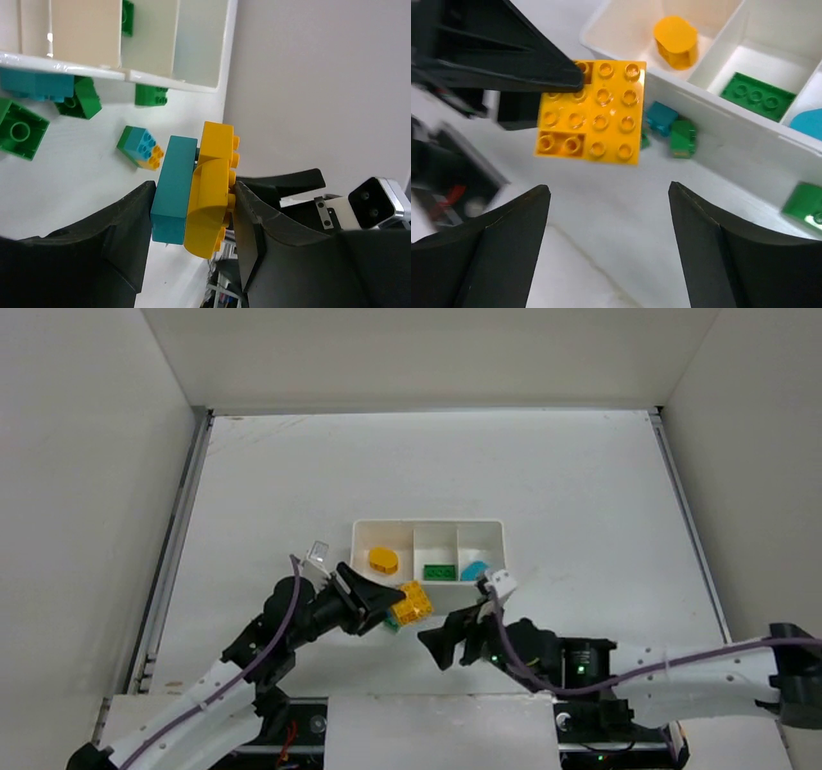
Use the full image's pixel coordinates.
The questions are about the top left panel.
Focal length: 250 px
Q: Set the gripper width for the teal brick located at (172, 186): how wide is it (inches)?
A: 0.7 inches
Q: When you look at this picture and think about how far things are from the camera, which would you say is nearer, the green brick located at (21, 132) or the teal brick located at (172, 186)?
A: The teal brick
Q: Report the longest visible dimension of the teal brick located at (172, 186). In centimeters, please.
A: 6.8 centimeters
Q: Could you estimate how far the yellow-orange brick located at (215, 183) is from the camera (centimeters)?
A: 13.3 centimeters
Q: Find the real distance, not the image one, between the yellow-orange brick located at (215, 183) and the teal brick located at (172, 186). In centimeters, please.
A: 2.5 centimeters
